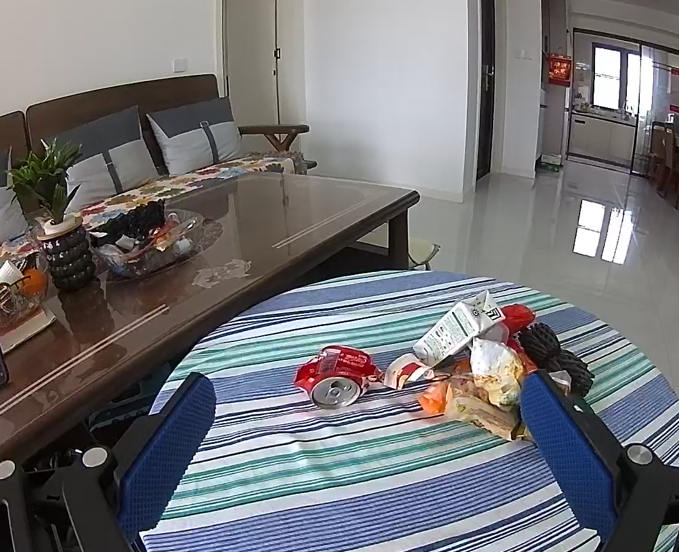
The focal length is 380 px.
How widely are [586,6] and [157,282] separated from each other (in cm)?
550.1

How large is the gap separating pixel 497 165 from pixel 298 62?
7.316ft

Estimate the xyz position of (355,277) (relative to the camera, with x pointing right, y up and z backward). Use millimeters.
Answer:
(29, -3, -681)

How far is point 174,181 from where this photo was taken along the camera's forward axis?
1726 mm

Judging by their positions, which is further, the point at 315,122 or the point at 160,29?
the point at 315,122

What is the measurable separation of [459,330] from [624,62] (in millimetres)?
5812

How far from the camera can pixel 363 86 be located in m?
2.700

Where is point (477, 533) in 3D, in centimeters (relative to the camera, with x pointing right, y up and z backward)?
(11.2, -21.8, -24.7)

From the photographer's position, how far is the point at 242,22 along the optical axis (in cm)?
285.9

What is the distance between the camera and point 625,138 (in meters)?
3.987

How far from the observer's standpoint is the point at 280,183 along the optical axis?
1227 millimetres

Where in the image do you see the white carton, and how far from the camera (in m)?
(458, 327), 0.382 m

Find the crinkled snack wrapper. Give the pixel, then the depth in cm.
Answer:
[495,373], 35.6 cm

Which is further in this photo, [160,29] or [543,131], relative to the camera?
[543,131]

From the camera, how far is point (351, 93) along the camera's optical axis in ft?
9.104

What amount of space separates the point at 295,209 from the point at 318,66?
8.002ft

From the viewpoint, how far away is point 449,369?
1.364ft

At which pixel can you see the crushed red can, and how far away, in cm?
(335,376), 39.5 cm

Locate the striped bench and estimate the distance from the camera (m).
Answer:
(369, 508), 0.284 m

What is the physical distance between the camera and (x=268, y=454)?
1.129 ft

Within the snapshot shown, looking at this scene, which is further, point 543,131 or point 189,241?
point 543,131
